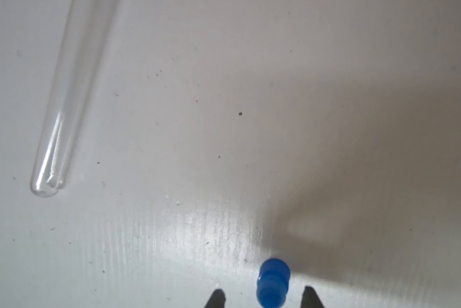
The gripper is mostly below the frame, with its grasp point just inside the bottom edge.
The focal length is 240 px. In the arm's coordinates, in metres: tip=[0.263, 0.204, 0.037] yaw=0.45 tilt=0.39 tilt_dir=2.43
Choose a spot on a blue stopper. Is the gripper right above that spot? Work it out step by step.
Blue stopper: pixel (274, 270)
Spot straight below the gripper: (263, 284)
Error right in the picture ≈ 0.004 m
Error up in the picture ≈ 0.000 m
Picture right, in the arm's axes = (cos(yaw), sin(yaw)) = (cos(0.45), sin(0.45)) = (0.900, 0.435)
Picture up, in the arm's axes = (-sin(yaw), cos(yaw)) = (-0.435, 0.900)
Move = error right * picture right + error up * picture up = 0.004 * (0.900, 0.435) + 0.000 * (-0.435, 0.900) = (0.004, 0.002) m
New position = tip + move = (0.263, 0.204) + (0.004, 0.002) = (0.267, 0.206) m
Length of the move = sqrt(0.004^2 + 0.002^2) = 0.004 m
Lined up (within 0.02 m)? 0.004 < 0.02, so yes
